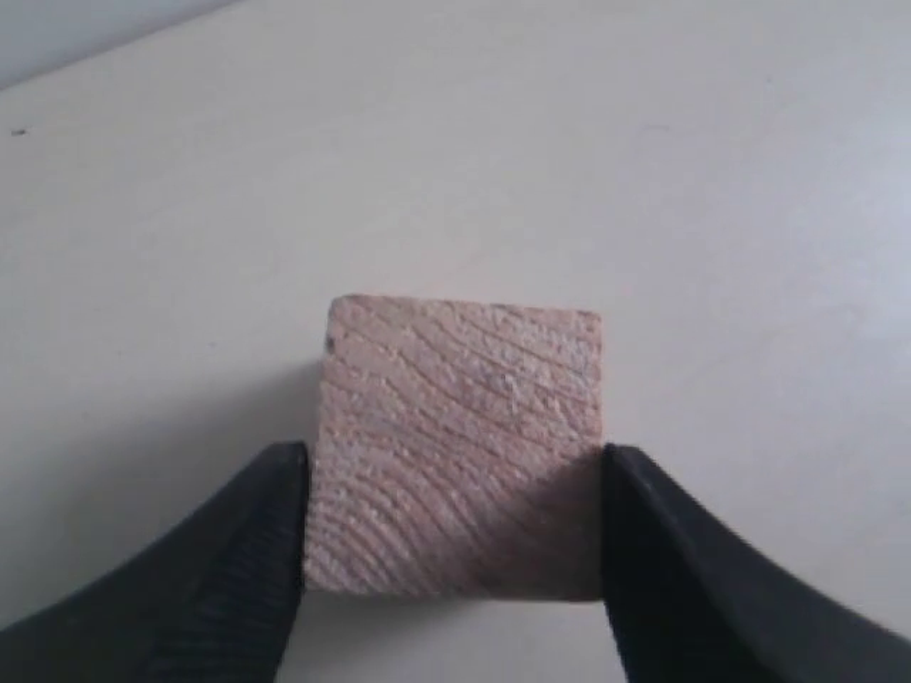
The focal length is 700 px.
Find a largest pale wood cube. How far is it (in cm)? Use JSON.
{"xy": [457, 484], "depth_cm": 11.6}
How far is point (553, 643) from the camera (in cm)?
16.1
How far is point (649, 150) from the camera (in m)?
0.20
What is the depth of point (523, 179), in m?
0.20
